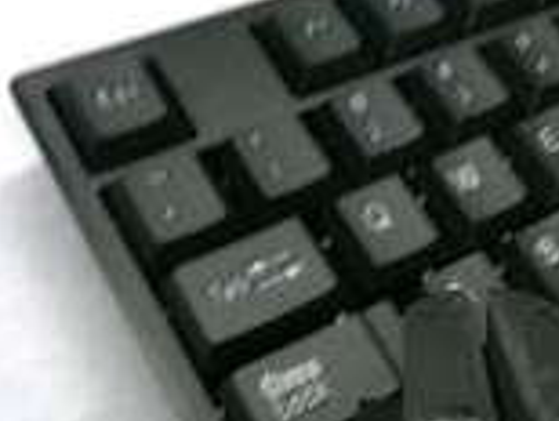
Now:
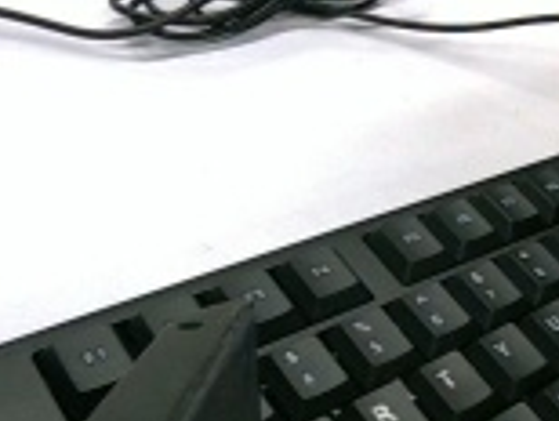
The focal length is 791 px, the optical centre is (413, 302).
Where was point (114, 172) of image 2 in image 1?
out of view
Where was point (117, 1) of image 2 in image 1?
out of view
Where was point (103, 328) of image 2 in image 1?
[323, 0]
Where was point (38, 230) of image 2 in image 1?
out of view
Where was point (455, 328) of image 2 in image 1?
out of view
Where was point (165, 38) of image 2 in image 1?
out of view
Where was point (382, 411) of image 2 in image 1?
out of view
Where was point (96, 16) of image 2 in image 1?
out of view
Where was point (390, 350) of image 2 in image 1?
out of view
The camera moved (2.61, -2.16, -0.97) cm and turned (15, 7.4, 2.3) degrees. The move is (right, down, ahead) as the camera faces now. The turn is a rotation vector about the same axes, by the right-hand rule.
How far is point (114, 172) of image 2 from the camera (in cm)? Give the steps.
Match in image 1: out of view, so can't triangulate
Depth ≈ 23.0 cm
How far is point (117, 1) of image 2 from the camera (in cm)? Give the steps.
Match in image 1: out of view, so can't triangulate
Depth ≈ 27.2 cm
